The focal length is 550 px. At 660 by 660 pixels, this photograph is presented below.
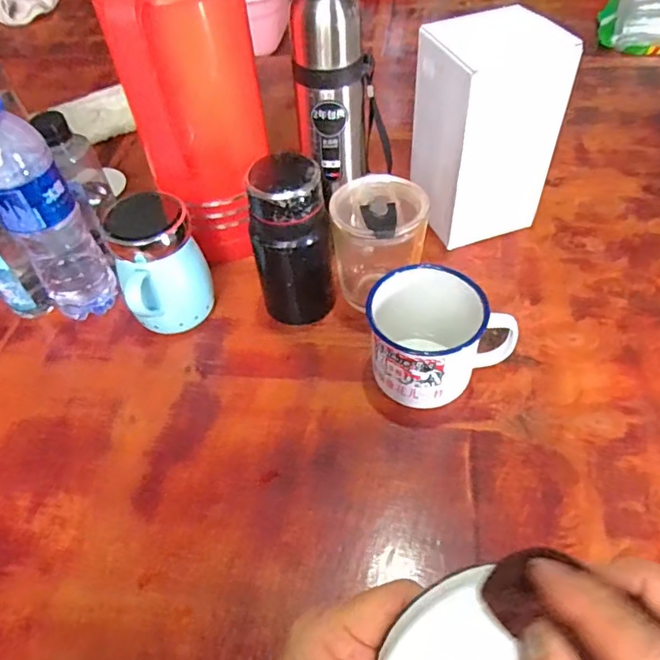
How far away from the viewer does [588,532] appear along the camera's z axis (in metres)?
0.408

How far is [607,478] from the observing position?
1.426ft

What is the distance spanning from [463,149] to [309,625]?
1.418ft

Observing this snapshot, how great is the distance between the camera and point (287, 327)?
555 mm

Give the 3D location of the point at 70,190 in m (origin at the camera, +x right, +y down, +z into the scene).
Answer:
(-0.240, -0.129, 0.510)

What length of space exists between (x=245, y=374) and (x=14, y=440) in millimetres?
214

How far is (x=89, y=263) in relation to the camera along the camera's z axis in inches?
21.82

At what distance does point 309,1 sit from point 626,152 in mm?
470

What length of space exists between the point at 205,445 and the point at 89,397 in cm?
13.1

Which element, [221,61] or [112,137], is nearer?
[221,61]

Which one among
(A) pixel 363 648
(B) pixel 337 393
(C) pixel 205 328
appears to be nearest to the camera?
(A) pixel 363 648

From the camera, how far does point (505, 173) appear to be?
55.8 centimetres

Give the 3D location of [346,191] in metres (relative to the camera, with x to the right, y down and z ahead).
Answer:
(0.015, -0.126, 0.505)

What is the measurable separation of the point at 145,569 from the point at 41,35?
1.157 m

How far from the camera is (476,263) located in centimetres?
59.3

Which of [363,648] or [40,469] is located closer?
[363,648]

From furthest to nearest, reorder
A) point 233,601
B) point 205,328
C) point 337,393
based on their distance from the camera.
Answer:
1. point 205,328
2. point 337,393
3. point 233,601

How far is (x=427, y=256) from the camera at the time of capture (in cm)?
60.2

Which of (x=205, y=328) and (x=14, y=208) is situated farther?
(x=205, y=328)

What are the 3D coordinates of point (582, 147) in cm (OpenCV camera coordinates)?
(32.9, -23.7, 71.9)

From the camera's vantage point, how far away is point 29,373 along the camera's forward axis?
54.9 cm

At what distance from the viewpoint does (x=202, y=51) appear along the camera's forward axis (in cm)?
47.2

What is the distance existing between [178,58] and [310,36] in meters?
0.112
